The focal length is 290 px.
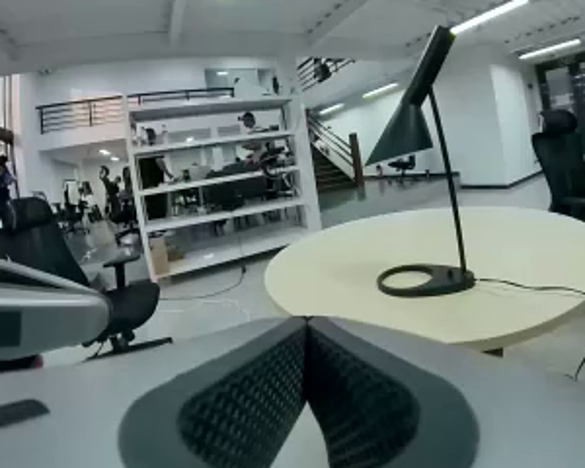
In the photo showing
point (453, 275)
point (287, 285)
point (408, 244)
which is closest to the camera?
point (453, 275)

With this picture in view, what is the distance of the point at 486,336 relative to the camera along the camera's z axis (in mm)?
436

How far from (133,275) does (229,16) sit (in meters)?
3.452

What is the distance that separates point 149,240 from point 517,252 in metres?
3.208

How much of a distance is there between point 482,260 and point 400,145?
1.386 ft

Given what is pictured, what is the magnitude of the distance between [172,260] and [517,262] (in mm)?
3502

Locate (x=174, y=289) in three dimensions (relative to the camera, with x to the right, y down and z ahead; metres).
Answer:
(-1.237, 0.610, 3.099)

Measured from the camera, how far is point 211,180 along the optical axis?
3.220m

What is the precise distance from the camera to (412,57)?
4578 mm

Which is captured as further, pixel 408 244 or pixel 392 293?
pixel 408 244

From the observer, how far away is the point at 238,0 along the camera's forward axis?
8.582 feet

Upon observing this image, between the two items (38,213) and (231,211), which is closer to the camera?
(38,213)

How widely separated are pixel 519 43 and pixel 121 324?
23.361 ft

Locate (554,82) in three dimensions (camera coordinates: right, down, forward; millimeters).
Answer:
(5286, -2766, 4182)

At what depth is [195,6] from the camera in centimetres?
257.5

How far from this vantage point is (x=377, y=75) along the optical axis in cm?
497.2

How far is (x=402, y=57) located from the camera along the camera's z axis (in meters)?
4.553

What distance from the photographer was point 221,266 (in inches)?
143.41

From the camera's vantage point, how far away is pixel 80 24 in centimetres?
237.6

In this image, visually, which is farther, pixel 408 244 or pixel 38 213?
pixel 38 213

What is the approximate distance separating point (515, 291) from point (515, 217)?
2.042 feet

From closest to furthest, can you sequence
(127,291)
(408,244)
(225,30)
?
1. (408,244)
2. (127,291)
3. (225,30)

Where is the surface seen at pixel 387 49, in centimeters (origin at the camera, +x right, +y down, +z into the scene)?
(167.4, -319.3, 440.1)
